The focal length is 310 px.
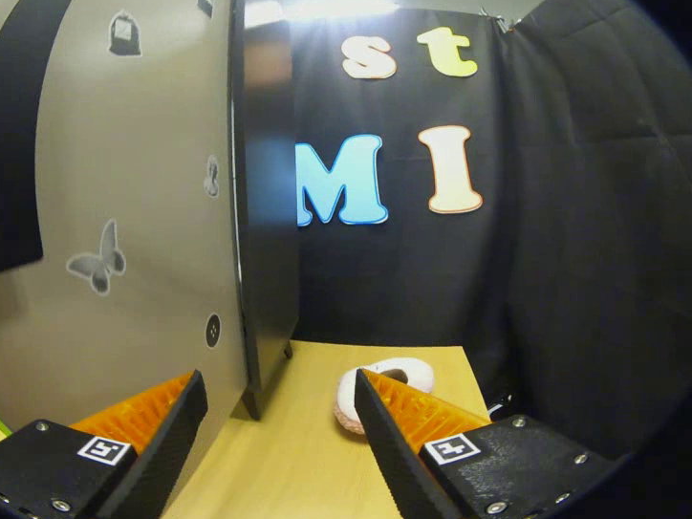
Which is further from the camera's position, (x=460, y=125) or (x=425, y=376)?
(x=460, y=125)

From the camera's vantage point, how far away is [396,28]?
2.569 ft

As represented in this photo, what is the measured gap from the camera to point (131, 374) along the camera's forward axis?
16.0cm

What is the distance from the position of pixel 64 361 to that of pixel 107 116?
168 millimetres

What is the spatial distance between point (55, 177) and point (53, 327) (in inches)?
3.48

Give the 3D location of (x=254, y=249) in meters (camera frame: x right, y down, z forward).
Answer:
(-0.120, -0.014, 0.389)

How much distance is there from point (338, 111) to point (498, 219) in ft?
1.93

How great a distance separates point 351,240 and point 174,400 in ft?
2.48

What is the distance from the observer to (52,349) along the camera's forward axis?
92 mm

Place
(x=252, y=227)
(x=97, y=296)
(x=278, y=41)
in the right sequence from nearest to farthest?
(x=97, y=296)
(x=252, y=227)
(x=278, y=41)

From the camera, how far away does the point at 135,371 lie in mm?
165

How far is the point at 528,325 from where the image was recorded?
2.422 feet

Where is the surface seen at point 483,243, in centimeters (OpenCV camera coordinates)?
(39.7, -4.5, 81.2)

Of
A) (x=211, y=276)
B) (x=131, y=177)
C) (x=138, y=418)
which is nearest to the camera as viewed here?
(x=138, y=418)

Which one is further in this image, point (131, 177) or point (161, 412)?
point (131, 177)

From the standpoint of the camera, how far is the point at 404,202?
827 mm

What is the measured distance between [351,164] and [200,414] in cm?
81.2

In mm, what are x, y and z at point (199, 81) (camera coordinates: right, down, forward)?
(-137, -203, 229)

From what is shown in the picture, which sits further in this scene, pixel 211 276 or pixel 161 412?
pixel 211 276

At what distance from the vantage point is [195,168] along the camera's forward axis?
9.76 inches

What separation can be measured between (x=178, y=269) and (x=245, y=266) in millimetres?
146

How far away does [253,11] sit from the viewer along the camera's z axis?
30.5 cm

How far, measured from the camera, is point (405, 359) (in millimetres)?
535
